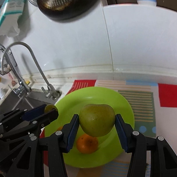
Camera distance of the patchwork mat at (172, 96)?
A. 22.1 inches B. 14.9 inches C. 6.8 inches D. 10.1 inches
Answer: C
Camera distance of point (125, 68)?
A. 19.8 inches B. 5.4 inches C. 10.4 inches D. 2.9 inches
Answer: C
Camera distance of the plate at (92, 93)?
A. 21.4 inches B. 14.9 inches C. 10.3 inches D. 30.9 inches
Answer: C
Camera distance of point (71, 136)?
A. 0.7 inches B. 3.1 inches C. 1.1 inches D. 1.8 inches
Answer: B
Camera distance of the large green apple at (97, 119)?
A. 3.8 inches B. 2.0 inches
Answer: A
